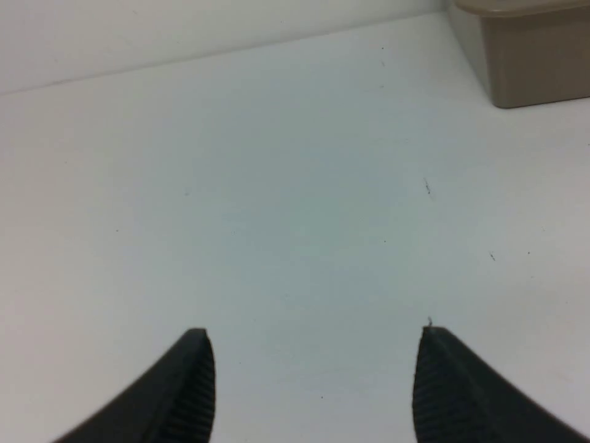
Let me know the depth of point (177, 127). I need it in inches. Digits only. 18.5
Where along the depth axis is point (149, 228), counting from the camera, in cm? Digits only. 37.6
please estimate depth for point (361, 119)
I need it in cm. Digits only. 43.2
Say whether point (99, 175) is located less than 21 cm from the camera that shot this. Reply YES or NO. NO.
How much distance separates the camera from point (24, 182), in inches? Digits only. 17.5
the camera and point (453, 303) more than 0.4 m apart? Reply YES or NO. NO.
